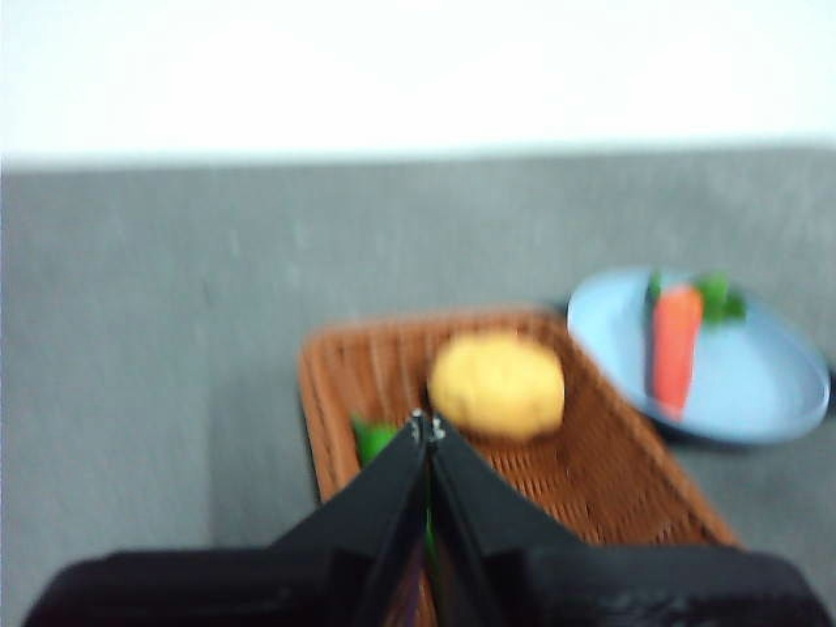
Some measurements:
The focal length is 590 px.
1. how far away is the carrot at (x=677, y=312) from the camera in this shot
Report lengths in millimeters. No need to be exact. Say it as you would aloud.
five hundred fourteen millimetres
2. 47 millimetres of clearance, enough for the yellow potato at (x=494, y=382)?
no
3. So how far is the wicker basket at (x=602, y=476) from the yellow potato at (x=494, y=382) in millimeters? No need to be exact. Say it as you would aloud.
eighty-six millimetres
